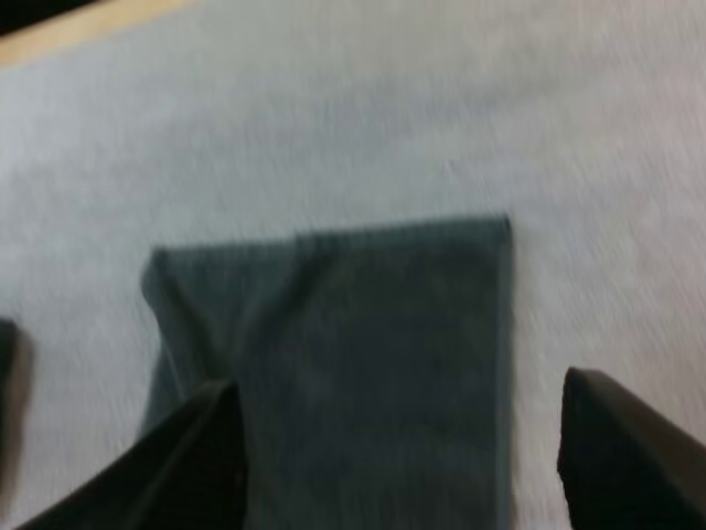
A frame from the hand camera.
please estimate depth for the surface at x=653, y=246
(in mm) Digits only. 372
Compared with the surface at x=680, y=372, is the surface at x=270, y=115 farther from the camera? yes
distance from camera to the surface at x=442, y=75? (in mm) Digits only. 473
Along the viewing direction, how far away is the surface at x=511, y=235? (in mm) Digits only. 412
